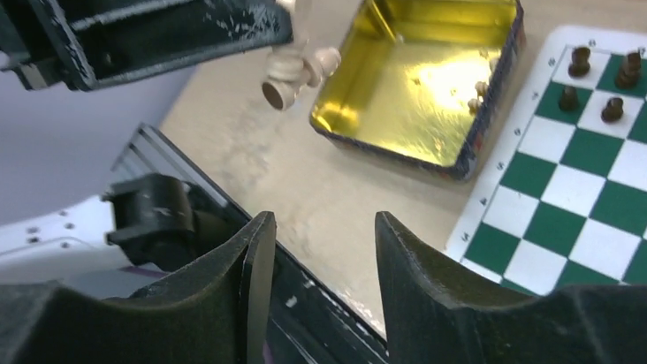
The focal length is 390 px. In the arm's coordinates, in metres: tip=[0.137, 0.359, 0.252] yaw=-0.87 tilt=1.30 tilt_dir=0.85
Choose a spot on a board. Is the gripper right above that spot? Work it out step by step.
Board: at (578, 217)
Going straight down, the gripper lands at: (458, 280)
Offset right in the picture ≈ 0.103 m
Offset up in the picture ≈ 0.043 m
Picture right, in the arm's axes = (cos(yaw), sin(yaw)) = (cos(-0.87), sin(-0.87)) = (0.645, -0.764)
Picture up, in the arm's axes = (-sin(yaw), cos(yaw)) = (0.764, 0.645)
Move = offset right × picture right + offset up × picture up = 0.103 × (0.645, -0.764) + 0.043 × (0.764, 0.645) = (0.099, -0.051) m
New position = tip + move = (0.137, 0.359) + (0.099, -0.051) = (0.236, 0.308) m
Distance to move = √(0.099² + (-0.051)²) = 0.111 m
Lined up (within 0.02 m)? 0.111 ≥ 0.02, so no
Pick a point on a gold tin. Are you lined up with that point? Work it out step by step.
Gold tin: at (424, 39)
Going straight down, the gripper lands at: (458, 280)
Offset right in the picture ≈ -0.001 m
Offset up in the picture ≈ 0.262 m
Picture right, in the arm's axes = (cos(yaw), sin(yaw)) = (cos(-0.87), sin(-0.87)) = (0.645, -0.764)
Picture up, in the arm's axes = (-sin(yaw), cos(yaw)) = (0.764, 0.645)
Move = offset right × picture right + offset up × picture up = -0.001 × (0.645, -0.764) + 0.262 × (0.764, 0.645) = (0.200, 0.170) m
New position = tip + move = (0.137, 0.359) + (0.200, 0.170) = (0.337, 0.529) m
Distance to move = √(0.200² + 0.170²) = 0.262 m
Lined up (within 0.02 m)? 0.262 ≥ 0.02, so no
